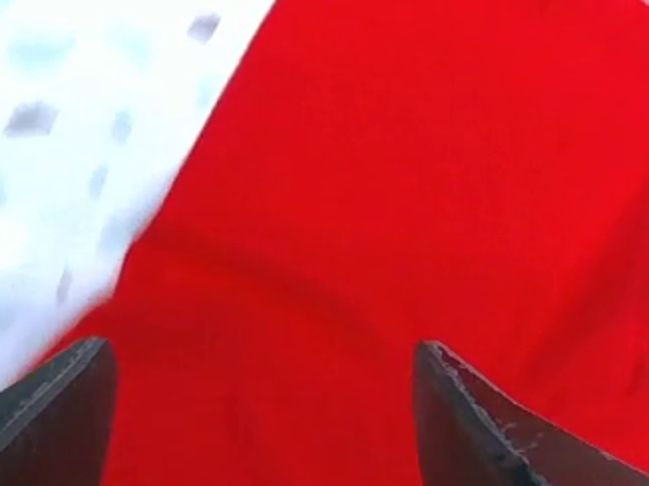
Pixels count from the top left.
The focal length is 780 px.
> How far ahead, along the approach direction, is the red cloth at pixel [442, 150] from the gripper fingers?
~12.3cm
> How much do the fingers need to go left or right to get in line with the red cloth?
Right: 5.8cm
